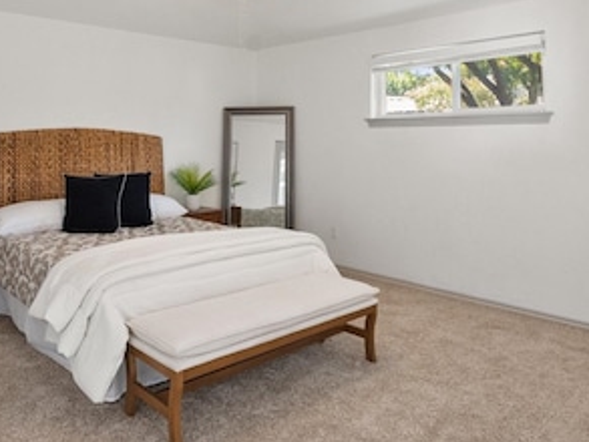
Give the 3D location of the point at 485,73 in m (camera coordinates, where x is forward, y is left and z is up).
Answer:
(4.34, -1.49, 1.19)

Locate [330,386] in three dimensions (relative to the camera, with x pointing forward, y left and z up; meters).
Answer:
(2.95, -0.16, -0.84)

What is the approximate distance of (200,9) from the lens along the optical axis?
4451 millimetres

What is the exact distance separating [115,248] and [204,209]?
6.93 ft

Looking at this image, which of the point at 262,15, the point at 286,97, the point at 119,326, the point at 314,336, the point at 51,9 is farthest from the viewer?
the point at 286,97

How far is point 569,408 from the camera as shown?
2.86 meters

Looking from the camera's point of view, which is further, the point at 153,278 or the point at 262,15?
the point at 262,15

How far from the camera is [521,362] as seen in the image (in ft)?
11.1

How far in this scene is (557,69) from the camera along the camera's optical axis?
3.90 metres

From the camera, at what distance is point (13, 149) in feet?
13.4

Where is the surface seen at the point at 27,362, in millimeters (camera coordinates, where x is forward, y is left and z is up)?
(3067, 1539, -795)

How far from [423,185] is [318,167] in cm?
115

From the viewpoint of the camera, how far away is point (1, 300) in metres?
3.80

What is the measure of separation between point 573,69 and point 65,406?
3.79 metres

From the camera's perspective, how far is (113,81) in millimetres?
4654

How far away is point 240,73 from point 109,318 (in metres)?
3.85

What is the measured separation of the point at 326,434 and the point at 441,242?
253cm

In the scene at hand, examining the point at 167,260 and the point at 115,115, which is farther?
the point at 115,115

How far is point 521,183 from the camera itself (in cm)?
418

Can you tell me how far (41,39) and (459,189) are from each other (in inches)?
143

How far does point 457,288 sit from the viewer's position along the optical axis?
462 cm

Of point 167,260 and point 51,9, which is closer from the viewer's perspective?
point 167,260

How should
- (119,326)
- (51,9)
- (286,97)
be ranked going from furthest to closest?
(286,97) → (51,9) → (119,326)
